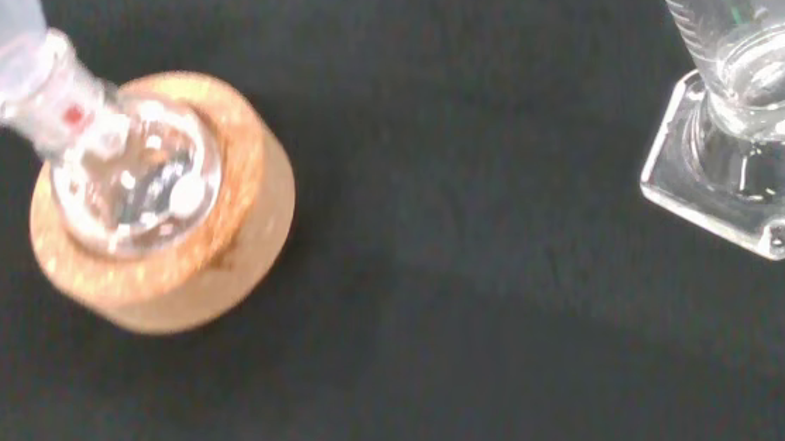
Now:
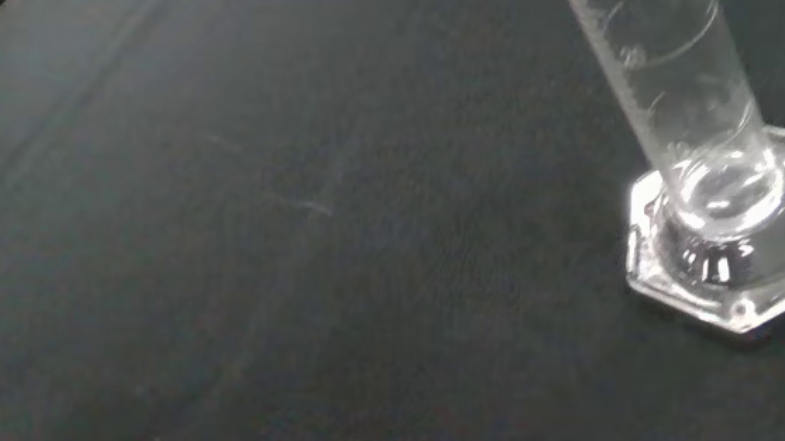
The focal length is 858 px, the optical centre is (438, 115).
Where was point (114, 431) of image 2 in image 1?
[181, 37]
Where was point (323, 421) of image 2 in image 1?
[381, 52]
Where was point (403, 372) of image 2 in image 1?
[449, 27]
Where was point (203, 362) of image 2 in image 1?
out of view
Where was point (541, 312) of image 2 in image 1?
[564, 0]
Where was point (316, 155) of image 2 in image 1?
out of view
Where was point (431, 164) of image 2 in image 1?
out of view
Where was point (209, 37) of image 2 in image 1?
out of view
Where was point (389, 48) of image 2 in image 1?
out of view
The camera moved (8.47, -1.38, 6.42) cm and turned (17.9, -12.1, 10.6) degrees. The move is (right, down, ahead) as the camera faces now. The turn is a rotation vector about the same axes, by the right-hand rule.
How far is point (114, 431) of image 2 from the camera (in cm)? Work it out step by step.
In image 1: (181, 37)
Lens distortion: small
Without the rotation = (181, 37) rotated by (-17.9, 12.1, -10.6) degrees = (381, 338)
Parallax in x = 381 - 114 = 267 px
Pixels from centre = 381 - 438 = -57 px
Depth = (focal length * move right - pixels from centre * move ahead) / parallax = (858 * 8.47 - (-57) * 6.42) / 267 = (7267.26 - (-365.94)) / 267 = 7633.2 / 267 = 28.6 cm
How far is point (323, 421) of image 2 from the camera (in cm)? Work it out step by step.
In image 1: (381, 52)
Lens distortion: small
Without the rotation = (381, 52) rotated by (-17.9, 12.1, -10.6) degrees = (579, 319)
Parallax in x = 579 - 323 = 256 px
Pixels from centre = 579 - 438 = 141 px
Depth = (focal length * move right - pixels from centre * move ahead) / parallax = (858 * 8.47 - 141 * 6.42) / 256 = (7267.26 - 905.22) / 256 = 6362.04 / 256 = 24.9 cm
